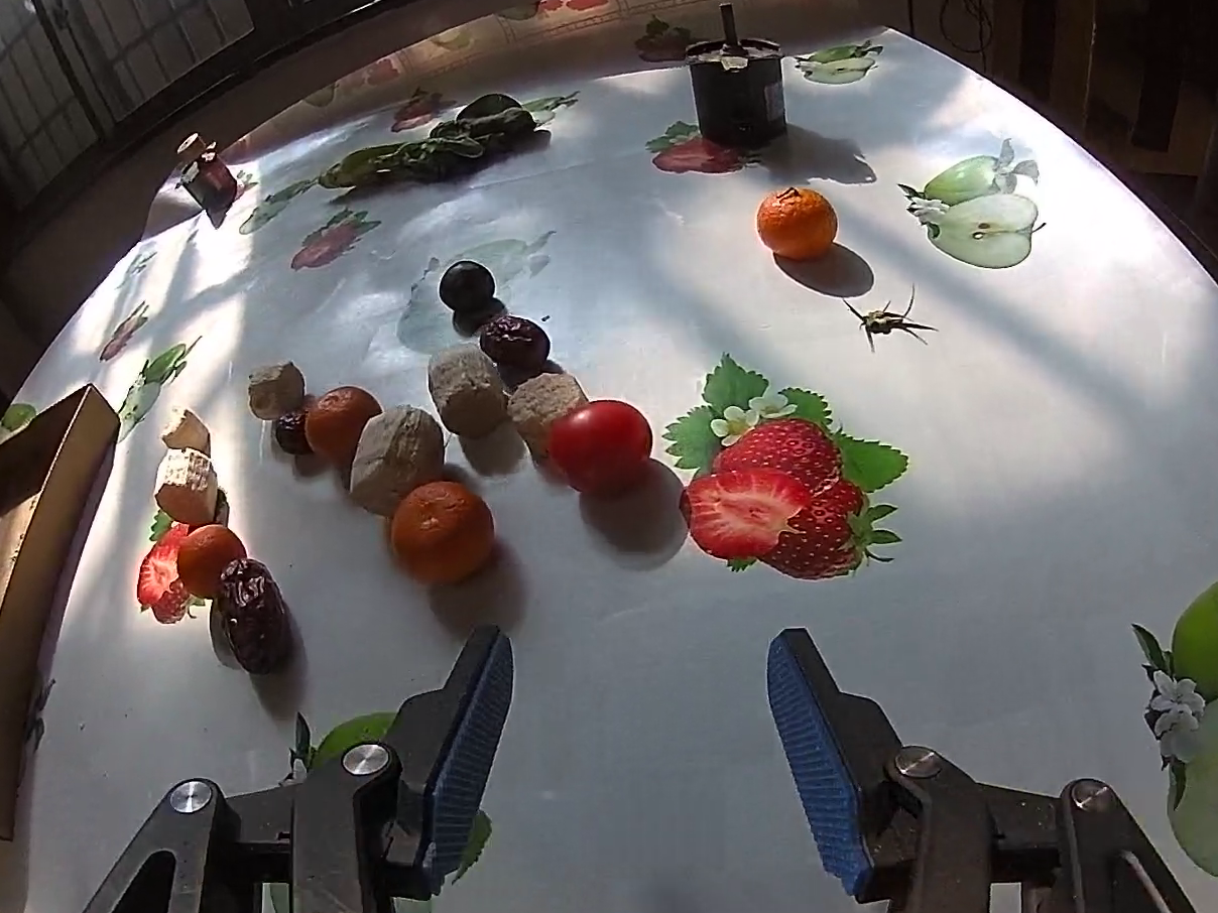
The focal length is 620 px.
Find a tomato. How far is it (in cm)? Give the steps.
Location: (603, 440)
Endpoints: (549, 447), (651, 447)
Span in pixels = 651 − 549 = 102 px
Actual span ≈ 3.1 cm
Distance from the camera = focal length × actual span ÷ span in pixels = 620 × 3.1 ÷ 102 = 18.8 cm
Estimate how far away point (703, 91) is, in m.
0.32
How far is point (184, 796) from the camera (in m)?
0.06
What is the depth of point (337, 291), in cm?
32.5
